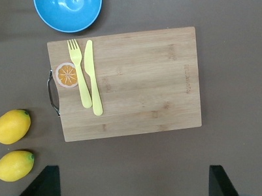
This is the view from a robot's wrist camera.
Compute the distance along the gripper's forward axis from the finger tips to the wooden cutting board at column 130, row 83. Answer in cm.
41.4
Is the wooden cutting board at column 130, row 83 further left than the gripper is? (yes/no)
Yes.
